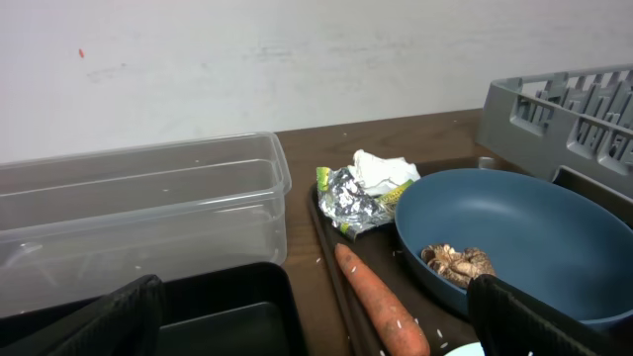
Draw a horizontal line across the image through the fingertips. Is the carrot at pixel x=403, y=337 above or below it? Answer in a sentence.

The carrot at pixel x=403, y=337 appears below the fingertips in the image.

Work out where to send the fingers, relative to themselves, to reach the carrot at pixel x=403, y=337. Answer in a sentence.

The move that takes the tool tip to the carrot, in its own frame, is 6.0 centimetres to the right, 12.6 centimetres down and 8.1 centimetres forward.

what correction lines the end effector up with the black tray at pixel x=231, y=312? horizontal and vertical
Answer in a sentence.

Along its own axes, the gripper should go toward the black tray at pixel x=231, y=312 by 7.4 centimetres to the left and 15.3 centimetres down.

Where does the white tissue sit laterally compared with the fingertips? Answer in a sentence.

The horizontal offset in the image from the tool tip to the white tissue is 8.1 centimetres to the right.

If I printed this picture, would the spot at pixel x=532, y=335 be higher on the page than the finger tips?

No.

